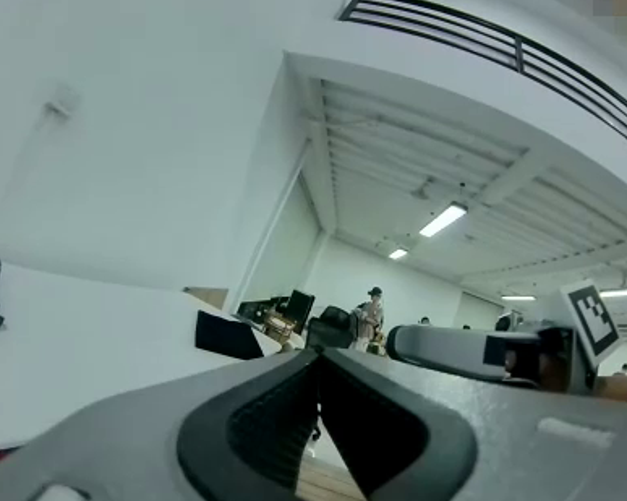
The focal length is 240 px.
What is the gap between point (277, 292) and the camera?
4.35 m

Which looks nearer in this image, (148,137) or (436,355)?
(436,355)

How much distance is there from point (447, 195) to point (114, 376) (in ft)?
10.49

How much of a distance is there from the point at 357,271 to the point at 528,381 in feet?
17.69

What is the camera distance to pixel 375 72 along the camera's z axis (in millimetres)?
1284

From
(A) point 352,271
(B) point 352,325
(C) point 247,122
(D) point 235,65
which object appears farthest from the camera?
(A) point 352,271

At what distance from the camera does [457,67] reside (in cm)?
117.4

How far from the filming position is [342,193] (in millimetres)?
3965

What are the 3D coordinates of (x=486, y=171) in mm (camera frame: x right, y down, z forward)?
(1671, -744, 1972)

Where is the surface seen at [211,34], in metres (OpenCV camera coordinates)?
(-0.472, -0.957, 0.820)

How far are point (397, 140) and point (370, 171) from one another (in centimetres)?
79.1

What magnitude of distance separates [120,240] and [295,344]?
8.904 ft

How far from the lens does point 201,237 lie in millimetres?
1460

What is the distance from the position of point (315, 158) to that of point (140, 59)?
238.9 cm

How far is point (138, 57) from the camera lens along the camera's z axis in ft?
1.99

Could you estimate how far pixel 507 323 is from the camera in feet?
0.59

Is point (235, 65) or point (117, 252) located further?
point (235, 65)

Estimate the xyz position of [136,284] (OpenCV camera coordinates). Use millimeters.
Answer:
(-869, 180, 1069)

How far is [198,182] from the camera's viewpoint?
1.24 meters

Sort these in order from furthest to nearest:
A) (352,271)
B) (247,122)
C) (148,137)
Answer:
(352,271) → (247,122) → (148,137)

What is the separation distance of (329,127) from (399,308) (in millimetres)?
4243

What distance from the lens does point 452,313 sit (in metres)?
5.06
